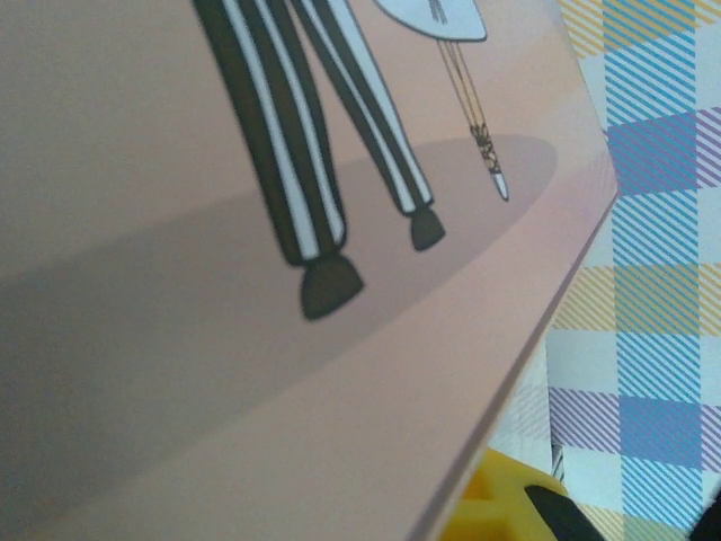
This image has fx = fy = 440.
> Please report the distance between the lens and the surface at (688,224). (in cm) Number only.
51.6
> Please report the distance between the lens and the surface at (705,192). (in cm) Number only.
50.3
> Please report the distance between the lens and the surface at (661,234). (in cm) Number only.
53.2
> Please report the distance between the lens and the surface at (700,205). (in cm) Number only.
50.7
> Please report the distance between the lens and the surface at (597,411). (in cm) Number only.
60.8
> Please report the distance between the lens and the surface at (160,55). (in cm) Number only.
3.7
